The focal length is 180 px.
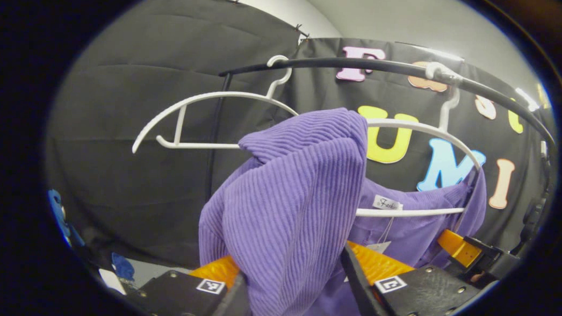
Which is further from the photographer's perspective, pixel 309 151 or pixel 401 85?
pixel 401 85

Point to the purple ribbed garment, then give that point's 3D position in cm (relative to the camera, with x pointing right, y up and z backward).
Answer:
(295,200), at (0.8, -2.5, -8.8)

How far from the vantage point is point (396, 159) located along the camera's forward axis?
2.339 feet

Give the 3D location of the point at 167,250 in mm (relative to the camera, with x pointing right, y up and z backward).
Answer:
(-716, -631, -718)

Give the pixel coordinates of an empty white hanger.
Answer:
(204, 119)

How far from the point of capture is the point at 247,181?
101mm

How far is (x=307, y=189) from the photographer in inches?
3.55

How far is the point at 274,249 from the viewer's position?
8.2 cm

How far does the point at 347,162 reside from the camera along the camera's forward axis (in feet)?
0.308

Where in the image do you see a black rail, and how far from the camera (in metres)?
(360,64), 0.176 metres

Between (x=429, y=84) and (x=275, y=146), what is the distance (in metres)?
1.080

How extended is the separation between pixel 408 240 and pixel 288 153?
0.706ft

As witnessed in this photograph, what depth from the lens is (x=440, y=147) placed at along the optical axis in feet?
1.844

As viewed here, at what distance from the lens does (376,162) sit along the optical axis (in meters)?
0.766

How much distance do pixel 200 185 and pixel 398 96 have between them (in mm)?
1223

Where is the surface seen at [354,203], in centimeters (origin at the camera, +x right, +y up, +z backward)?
(4.7, -3.3, -9.9)

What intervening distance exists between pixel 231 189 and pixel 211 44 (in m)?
0.991

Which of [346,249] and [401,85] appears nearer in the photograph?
[346,249]

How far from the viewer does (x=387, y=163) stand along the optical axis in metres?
0.737

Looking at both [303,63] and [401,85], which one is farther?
[401,85]
